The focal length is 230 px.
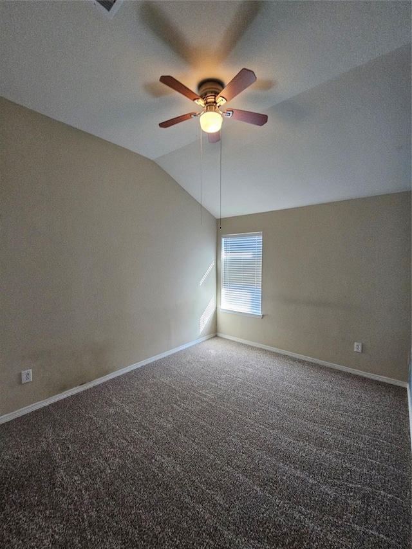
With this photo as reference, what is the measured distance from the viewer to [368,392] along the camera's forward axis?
8.67 feet

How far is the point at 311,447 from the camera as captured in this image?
1.86 m

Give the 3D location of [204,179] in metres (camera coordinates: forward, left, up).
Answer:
(3.50, 0.02, 1.45)

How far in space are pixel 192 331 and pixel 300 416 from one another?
7.33 ft

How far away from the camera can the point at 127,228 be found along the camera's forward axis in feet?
10.1

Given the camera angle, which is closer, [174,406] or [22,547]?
[22,547]

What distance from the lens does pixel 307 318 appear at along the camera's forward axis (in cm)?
350

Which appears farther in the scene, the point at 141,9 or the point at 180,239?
the point at 180,239

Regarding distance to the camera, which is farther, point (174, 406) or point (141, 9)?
point (174, 406)

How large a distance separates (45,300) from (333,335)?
12.0ft

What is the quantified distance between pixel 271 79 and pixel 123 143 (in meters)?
1.88

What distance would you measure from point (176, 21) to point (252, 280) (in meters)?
3.36

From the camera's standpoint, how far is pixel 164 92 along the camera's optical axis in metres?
2.00

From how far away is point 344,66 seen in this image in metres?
1.68

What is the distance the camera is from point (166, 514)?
1350 millimetres

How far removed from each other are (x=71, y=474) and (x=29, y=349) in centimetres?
124

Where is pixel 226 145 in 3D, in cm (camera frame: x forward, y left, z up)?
(276, -25, 156)

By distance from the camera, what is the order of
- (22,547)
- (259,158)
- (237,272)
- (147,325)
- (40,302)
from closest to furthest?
(22,547)
(40,302)
(259,158)
(147,325)
(237,272)

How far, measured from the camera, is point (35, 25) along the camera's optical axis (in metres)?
1.46

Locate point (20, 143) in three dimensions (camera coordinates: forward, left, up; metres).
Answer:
(2.17, 1.76, 1.24)

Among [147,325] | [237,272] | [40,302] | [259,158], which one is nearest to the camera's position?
[40,302]

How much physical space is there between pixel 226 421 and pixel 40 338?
2.03 m

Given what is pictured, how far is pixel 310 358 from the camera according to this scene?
11.4 feet
